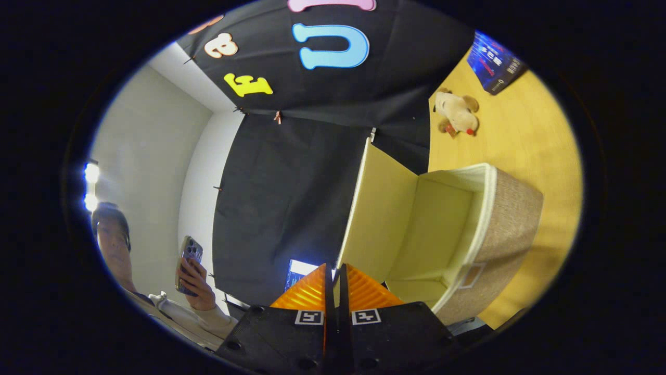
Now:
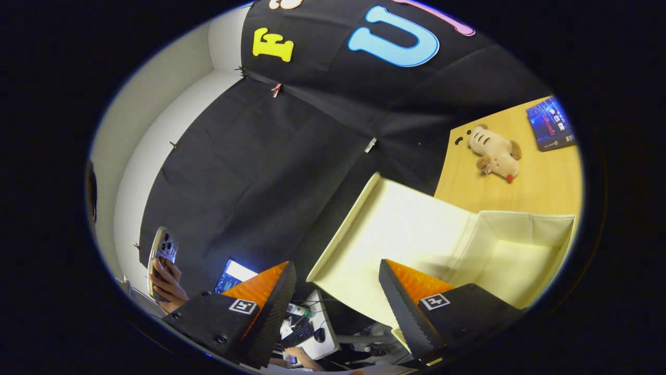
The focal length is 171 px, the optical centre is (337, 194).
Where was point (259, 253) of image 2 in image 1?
[313, 247]
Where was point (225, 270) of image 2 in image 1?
[289, 269]
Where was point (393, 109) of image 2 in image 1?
[374, 99]
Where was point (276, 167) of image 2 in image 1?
[305, 178]
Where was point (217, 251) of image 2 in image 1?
[280, 257]
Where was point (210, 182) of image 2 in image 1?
[259, 205]
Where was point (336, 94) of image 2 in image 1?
[325, 104]
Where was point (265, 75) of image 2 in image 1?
[262, 108]
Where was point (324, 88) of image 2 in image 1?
[312, 103]
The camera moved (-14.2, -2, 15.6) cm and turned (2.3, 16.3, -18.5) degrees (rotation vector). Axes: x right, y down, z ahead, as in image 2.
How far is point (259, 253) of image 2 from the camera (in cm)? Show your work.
Match in image 1: (313, 247)
Lens distortion: too large to triangulate
Estimated depth ≈ 86.8 cm
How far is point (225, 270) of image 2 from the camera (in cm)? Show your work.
Match in image 1: (289, 269)
Lens distortion: too large to triangulate
Estimated depth ≈ 65.9 cm
